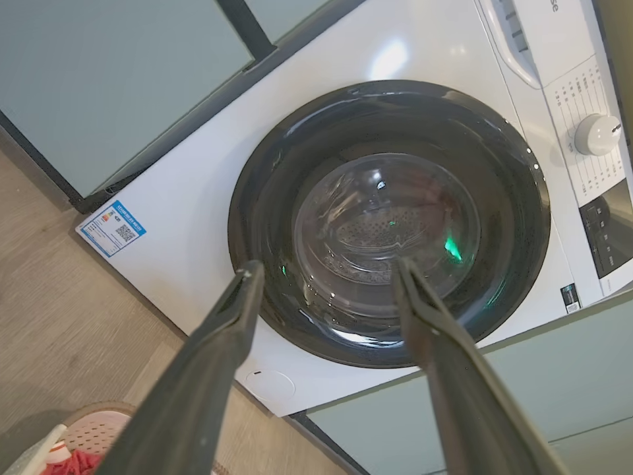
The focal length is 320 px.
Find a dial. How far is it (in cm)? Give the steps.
Position in the image: (597, 134)
Endpoints: (573, 132), (619, 137)
Apparent size = sqrt((619 - 573)**2 + (137 - 132)**2) = 46 px
Actual size ~ 6.1 cm
Depth = focal length * actual size / apparent size = 320 * 6.1 / 46 = 42.4 cm
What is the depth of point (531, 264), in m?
0.49
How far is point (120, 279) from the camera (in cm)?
62.2
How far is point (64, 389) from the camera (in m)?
0.46
